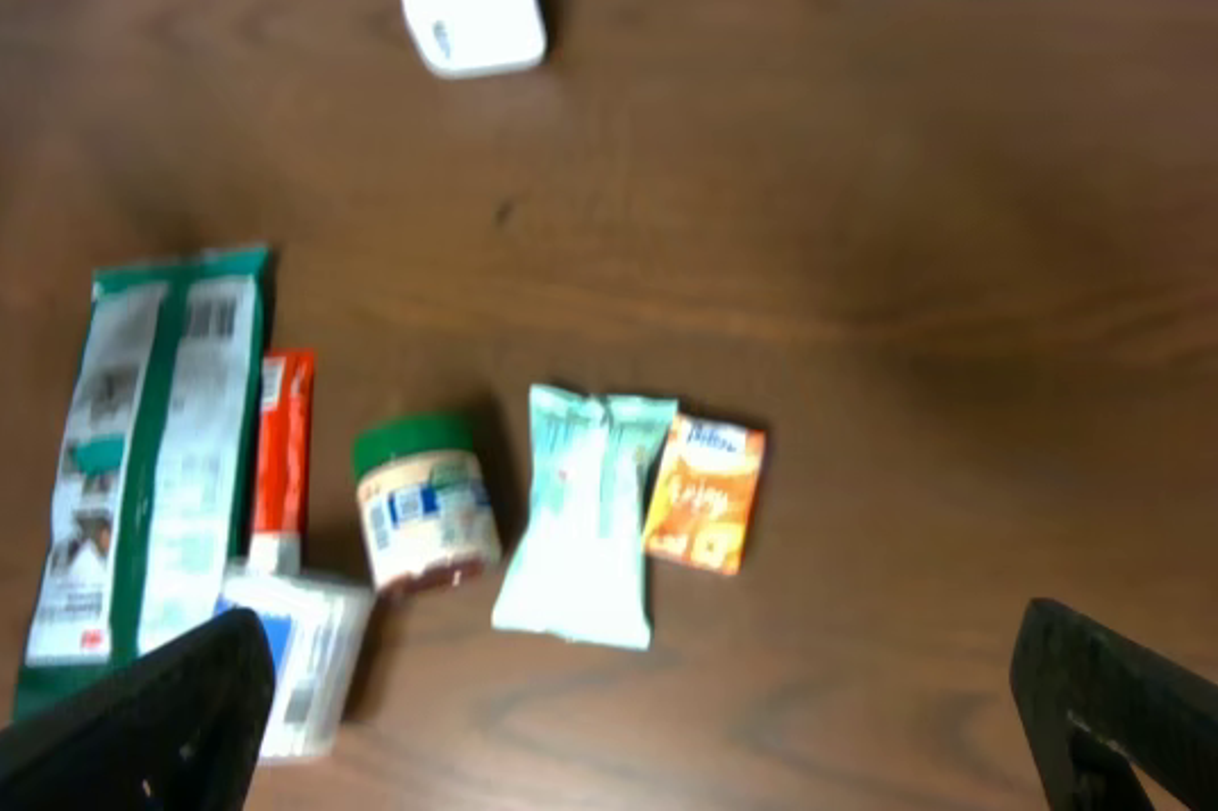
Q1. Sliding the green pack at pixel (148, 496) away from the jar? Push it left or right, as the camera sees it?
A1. left

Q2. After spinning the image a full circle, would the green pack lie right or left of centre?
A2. left

